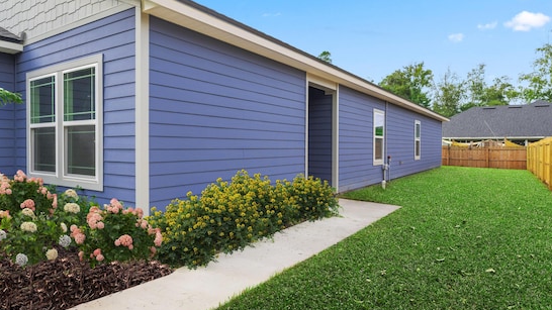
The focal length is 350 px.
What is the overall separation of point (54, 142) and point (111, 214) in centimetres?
253

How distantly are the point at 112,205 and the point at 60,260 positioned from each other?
0.59 metres

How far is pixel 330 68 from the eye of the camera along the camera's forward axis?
7315 mm

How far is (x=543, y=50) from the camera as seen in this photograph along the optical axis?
35.3 meters

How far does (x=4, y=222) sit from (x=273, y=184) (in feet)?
13.4

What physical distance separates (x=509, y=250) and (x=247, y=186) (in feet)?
10.3

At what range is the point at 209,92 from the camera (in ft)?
15.6

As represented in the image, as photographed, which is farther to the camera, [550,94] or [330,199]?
[550,94]

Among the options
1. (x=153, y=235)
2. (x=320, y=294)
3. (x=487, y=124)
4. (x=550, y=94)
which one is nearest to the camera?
(x=320, y=294)

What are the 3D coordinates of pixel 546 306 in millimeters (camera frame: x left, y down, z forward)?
(-1993, 1120, 2707)

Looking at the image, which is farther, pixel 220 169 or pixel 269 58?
pixel 269 58

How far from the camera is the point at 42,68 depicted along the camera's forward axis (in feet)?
15.8

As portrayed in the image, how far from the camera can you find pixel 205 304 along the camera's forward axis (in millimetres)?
2547

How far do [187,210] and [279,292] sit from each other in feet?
4.66

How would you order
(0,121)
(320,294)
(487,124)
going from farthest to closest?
(487,124), (0,121), (320,294)

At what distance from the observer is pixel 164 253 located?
3.42 meters

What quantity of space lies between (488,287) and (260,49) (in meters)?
4.22

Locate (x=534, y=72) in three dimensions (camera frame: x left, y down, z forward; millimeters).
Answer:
(-26064, -8409, 36592)

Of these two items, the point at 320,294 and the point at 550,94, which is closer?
the point at 320,294

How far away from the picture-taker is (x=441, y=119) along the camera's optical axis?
18068 millimetres

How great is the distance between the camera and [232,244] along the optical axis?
3890 mm

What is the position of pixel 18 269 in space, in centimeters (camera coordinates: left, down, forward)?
(201, 89, 263)

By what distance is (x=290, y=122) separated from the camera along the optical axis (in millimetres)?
6726
